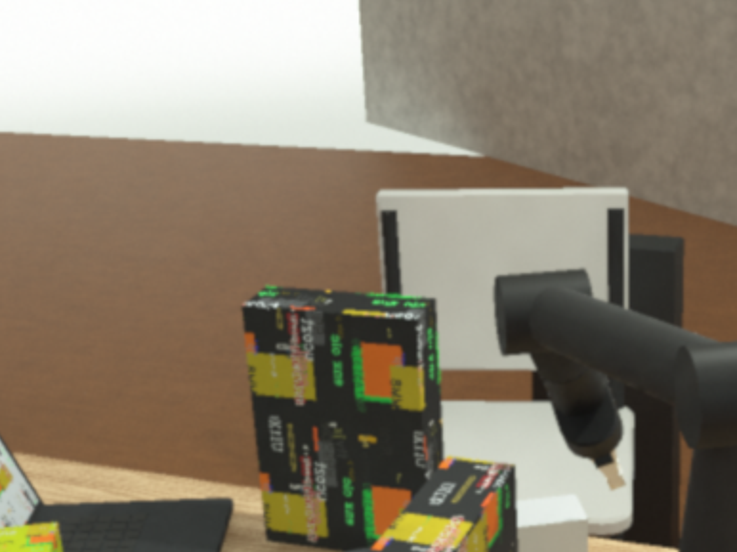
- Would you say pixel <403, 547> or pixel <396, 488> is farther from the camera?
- pixel <396, 488>
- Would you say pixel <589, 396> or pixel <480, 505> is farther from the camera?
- pixel <589, 396>
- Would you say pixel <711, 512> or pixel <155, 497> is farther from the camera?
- pixel <155, 497>
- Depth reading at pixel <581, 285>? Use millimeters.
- 1135 mm
